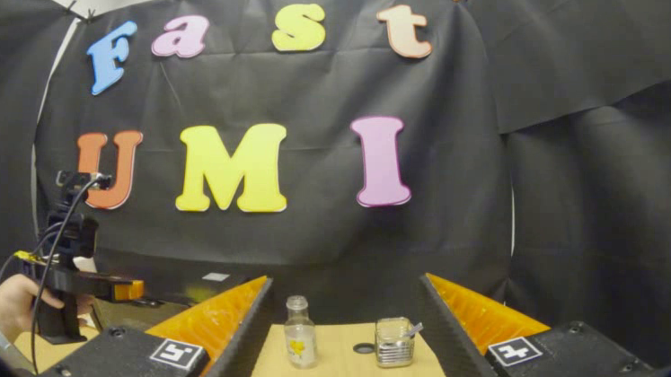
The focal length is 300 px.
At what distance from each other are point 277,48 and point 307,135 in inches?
14.72

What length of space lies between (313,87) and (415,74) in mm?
346

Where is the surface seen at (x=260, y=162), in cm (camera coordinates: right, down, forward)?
(-22.2, -8.6, 82.7)

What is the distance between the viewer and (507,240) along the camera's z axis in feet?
2.73

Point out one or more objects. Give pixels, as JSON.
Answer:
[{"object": "clear bottle", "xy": [300, 331]}]

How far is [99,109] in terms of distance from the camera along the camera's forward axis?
0.75 metres

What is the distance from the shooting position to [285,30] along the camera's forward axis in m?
0.85

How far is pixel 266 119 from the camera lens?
2.737 ft

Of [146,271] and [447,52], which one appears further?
[447,52]

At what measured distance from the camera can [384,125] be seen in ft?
2.79

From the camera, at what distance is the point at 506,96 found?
794 millimetres

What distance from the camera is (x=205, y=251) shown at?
78.7 centimetres

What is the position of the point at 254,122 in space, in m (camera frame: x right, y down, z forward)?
(-0.246, -0.224, 0.830)

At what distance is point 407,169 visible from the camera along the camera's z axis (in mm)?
845

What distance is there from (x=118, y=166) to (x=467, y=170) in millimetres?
1155

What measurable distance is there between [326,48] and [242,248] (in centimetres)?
77.4
